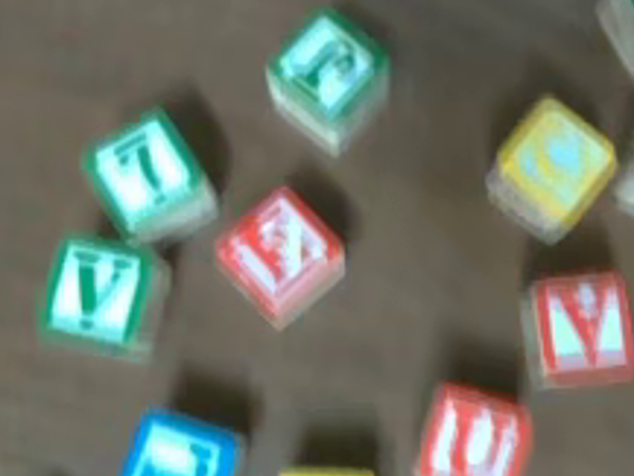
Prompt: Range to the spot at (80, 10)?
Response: 0.352 metres

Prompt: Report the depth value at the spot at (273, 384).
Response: 0.323 metres

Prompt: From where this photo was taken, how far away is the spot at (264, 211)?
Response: 0.302 metres

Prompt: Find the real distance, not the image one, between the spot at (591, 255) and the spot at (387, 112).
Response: 0.088 metres

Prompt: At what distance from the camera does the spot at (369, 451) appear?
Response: 0.317 metres

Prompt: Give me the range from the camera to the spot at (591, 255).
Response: 0.326 metres

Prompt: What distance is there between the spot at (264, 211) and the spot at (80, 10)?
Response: 0.110 metres

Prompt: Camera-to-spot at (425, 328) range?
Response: 0.324 metres

